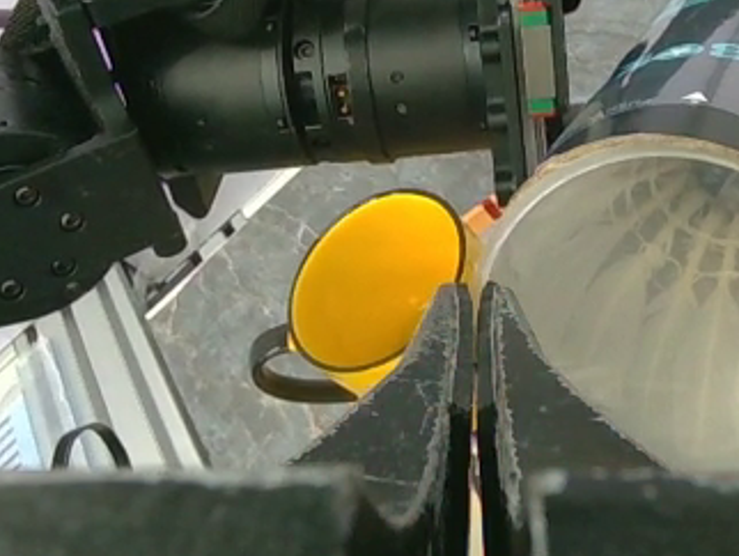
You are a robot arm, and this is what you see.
[request] Seen from the camera, which is farther off, the surface at (x=26, y=86) or the surface at (x=659, y=5)?
[reply] surface at (x=659, y=5)
[request] Let me know the depth of the surface at (x=159, y=547). Use centimeters. Leave out the unit.
[reply] 3.5
[request] Depth-wise, which is further back, the surface at (x=249, y=412) or the surface at (x=60, y=407)?
[reply] surface at (x=60, y=407)
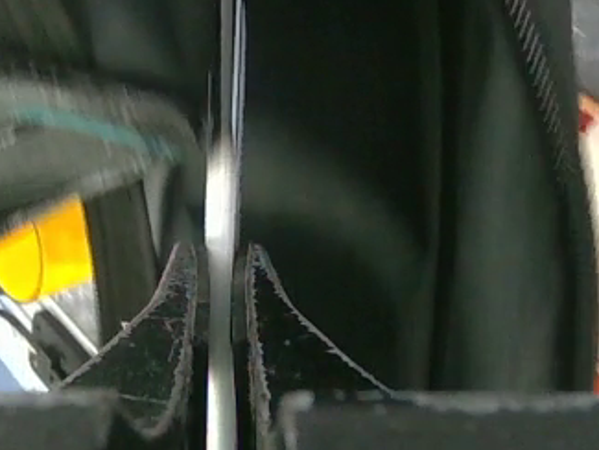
[request] Seen from the camera, which is farther off, the surface at (x=46, y=231) or the surface at (x=17, y=419)?
[reply] surface at (x=46, y=231)
[request] Let me know the depth of the surface at (x=150, y=23). Use centimeters. Leave out the unit.
[reply] 15.4
[request] Depth-wise, which is further back, the surface at (x=45, y=128) or the surface at (x=172, y=358)?
[reply] surface at (x=45, y=128)
